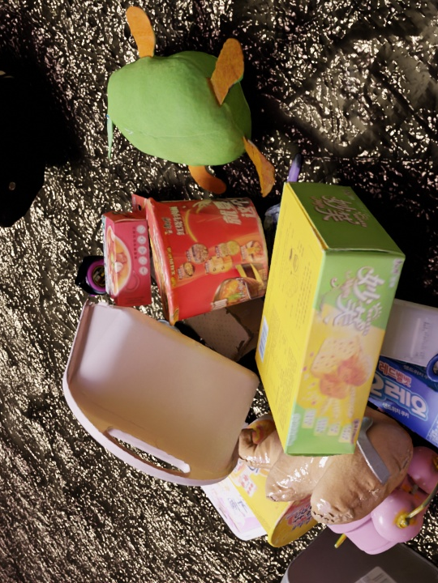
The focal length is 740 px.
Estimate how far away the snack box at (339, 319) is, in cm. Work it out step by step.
Edges: (350, 187), (303, 456)
Real size ≈ 25.2 cm
Size in pixels = √((350 - 303)² + (456 - 187)²) = 273 px
Distance from the camera = focal length · real size / size in pixels = 740 · 25.2 / 273 = 68.3 cm
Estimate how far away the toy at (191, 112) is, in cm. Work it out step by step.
Edges: (129, 7), (265, 195)
Real size ≈ 23.8 cm
Size in pixels = √((265 - 129)² + (195 - 7)²) = 232 px
Distance from the camera = focal length · real size / size in pixels = 740 · 23.8 / 232 = 75.9 cm
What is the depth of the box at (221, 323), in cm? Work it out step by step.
Edges: (152, 274), (262, 307)
Real size ≈ 13.8 cm
Size in pixels = √((262 - 152)² + (307 - 274)²) = 115 px
Distance from the camera = focal length · real size / size in pixels = 740 · 13.8 / 115 = 88.8 cm
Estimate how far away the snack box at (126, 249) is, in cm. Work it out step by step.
Edges: (134, 205), (139, 305)
Real size ≈ 12.4 cm
Size in pixels = √((139 - 134)² + (305 - 205)²) = 100 px
Distance from the camera = focal length · real size / size in pixels = 740 · 12.4 / 100 = 91.8 cm
